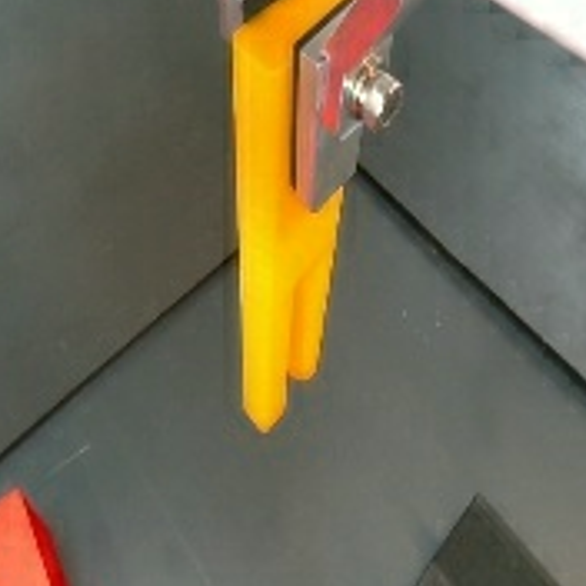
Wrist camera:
By my estimate, pixel (377, 251) is 41 cm from the camera.
The segment joining pixel (414, 431) and pixel (11, 381) has a length of 26 cm.
Along the camera's viewing axis, pixel (11, 381) is 31 cm out.
